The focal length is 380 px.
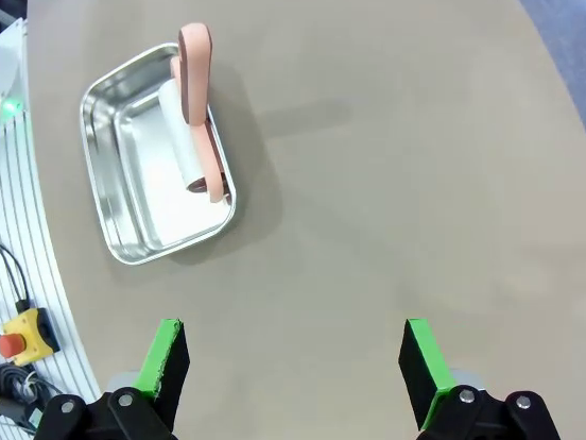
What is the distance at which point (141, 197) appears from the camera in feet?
1.219

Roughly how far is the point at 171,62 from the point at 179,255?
0.184m

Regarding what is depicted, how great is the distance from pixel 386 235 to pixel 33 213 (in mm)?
579

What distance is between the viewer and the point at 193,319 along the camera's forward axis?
1.180 ft

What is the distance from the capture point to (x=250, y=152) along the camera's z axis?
361 millimetres

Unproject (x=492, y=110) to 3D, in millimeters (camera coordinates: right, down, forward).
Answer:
(193, -108, 330)

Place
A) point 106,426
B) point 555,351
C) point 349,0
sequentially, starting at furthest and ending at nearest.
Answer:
point 349,0 > point 555,351 > point 106,426

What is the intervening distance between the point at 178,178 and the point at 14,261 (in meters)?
0.450

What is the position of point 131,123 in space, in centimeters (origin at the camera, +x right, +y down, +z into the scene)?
(-17.4, -10.4, 38.1)

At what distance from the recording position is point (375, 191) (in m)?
0.343

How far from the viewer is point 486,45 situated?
33.3cm

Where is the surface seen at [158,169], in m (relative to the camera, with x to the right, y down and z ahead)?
(-0.136, -0.052, 0.373)

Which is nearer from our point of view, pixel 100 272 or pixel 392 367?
pixel 392 367

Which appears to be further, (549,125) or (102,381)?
(102,381)

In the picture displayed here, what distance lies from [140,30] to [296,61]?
0.195 metres

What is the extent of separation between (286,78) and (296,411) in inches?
12.76

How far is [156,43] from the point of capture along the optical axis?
1.263ft

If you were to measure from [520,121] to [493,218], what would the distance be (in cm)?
10.3

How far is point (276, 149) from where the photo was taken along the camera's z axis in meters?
0.358

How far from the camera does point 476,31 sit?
335 mm

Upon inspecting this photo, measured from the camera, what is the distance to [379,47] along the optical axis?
0.349m

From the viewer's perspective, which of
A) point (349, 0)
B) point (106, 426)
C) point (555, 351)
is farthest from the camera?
point (349, 0)

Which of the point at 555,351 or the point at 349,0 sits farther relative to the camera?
the point at 349,0
